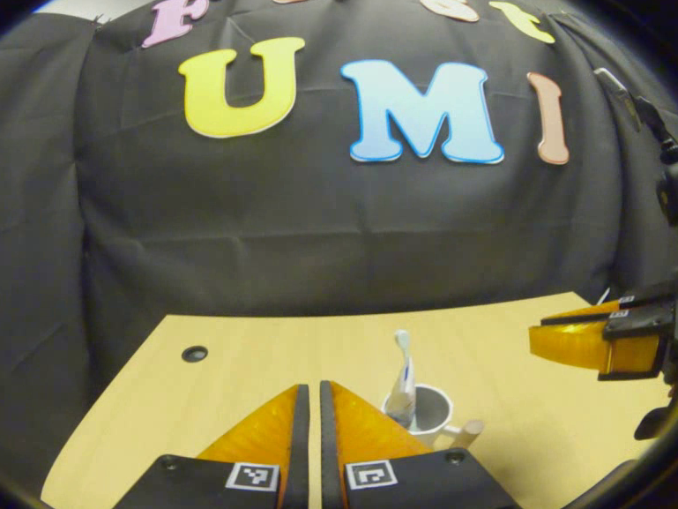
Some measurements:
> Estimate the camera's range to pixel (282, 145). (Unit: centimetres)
63.8
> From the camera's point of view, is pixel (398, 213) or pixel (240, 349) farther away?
pixel (398, 213)
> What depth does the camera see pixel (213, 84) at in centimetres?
56.4
